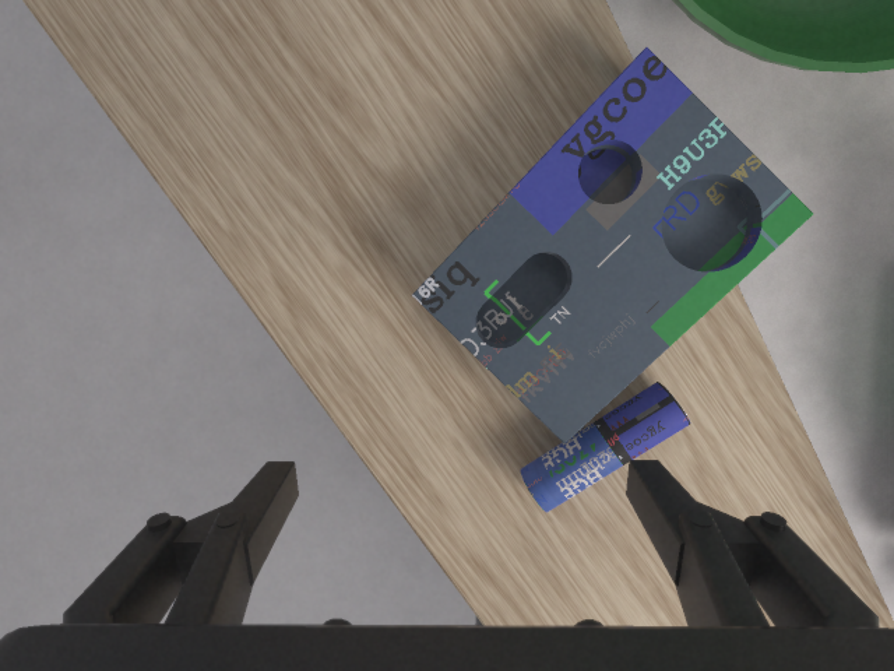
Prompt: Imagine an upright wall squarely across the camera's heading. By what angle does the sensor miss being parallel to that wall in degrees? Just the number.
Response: 81

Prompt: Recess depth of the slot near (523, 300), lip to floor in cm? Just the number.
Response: 1.4

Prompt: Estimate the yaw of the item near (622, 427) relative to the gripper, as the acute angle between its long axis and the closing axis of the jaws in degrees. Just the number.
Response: 35

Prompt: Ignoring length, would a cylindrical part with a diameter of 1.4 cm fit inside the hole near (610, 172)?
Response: Yes.

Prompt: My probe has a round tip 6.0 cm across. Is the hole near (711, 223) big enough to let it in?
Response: No.

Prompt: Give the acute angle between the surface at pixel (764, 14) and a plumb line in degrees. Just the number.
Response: 61

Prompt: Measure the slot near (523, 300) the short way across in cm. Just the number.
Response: 2.0

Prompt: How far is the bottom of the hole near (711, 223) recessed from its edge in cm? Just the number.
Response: 1.1

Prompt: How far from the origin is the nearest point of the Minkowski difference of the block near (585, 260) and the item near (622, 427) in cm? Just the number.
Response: 0.5

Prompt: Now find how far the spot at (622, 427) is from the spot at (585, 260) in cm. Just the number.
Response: 6.9

